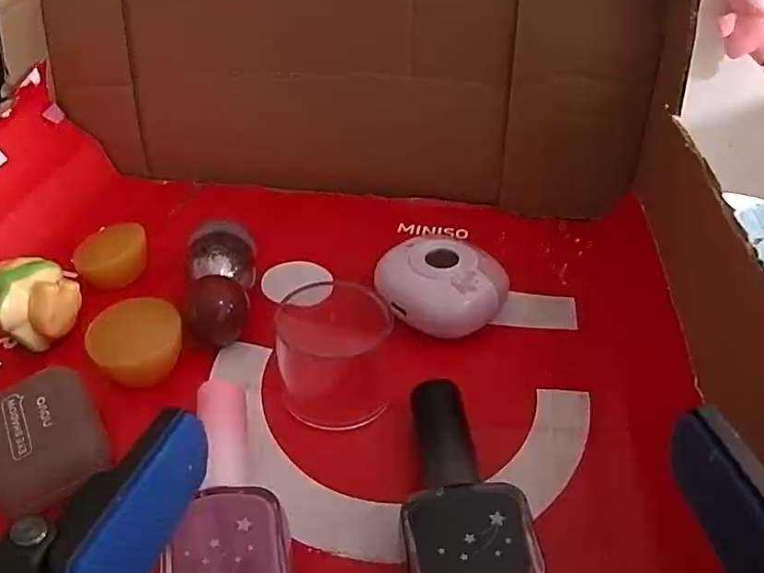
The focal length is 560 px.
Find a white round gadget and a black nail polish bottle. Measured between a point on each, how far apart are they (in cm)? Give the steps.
White round gadget: at (442, 286), depth ≈ 20.9 cm
Black nail polish bottle: at (473, 555), depth ≈ 12.3 cm
Gap across the image ≈ 6.1 cm
Depth gap = 20.9 − 12.3 = 8.6 cm
Total distance = √(gap across the image² + depth gap²) = √(6.1² + 8.6²) = 10.5 cm
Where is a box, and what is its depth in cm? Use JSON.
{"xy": [508, 74], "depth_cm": 25.2}
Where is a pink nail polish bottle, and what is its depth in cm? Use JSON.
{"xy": [233, 539], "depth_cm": 12.1}
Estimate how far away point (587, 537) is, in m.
0.15
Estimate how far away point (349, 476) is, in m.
0.16
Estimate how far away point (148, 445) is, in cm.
8.8
